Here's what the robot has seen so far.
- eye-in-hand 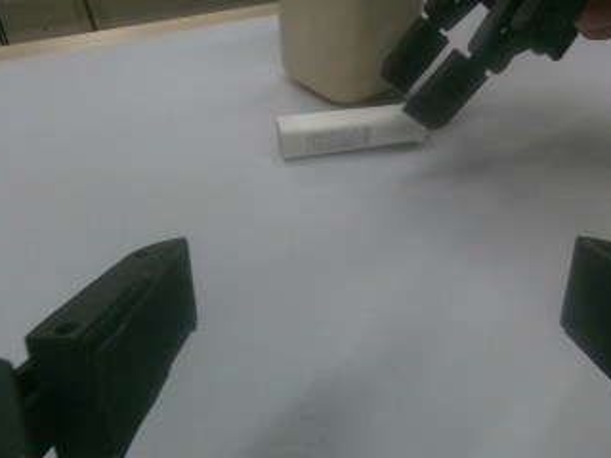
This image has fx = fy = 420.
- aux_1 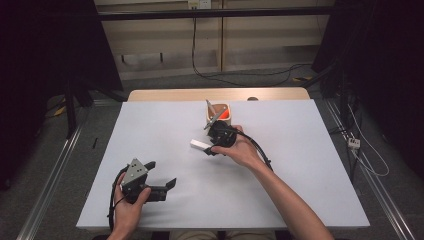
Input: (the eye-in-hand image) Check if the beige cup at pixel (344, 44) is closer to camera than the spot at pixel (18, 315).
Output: nope
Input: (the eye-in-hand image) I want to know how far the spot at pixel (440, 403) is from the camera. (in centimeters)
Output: approximately 14.2 cm
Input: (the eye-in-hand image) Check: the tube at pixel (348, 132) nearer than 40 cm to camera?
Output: yep
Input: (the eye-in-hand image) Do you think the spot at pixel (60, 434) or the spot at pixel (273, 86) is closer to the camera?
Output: the spot at pixel (60, 434)
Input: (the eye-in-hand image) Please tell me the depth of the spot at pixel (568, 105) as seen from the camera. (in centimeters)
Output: approximately 30.0 cm
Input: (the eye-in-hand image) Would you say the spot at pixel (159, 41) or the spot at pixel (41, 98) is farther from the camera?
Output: the spot at pixel (159, 41)
